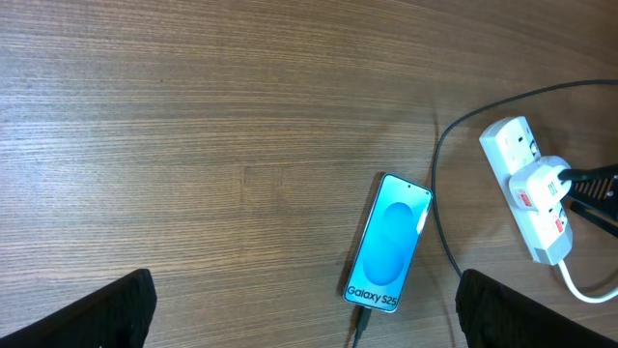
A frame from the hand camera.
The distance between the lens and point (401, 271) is 35.3 centimetres.
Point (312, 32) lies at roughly 32.1 centimetres from the camera.
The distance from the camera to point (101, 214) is 26.7 centimetres.
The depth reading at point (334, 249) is 33.7 centimetres.
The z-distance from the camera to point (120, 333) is 7.9 centimetres.
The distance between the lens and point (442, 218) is 38.2 centimetres.
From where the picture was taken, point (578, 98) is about 45.3 centimetres away.
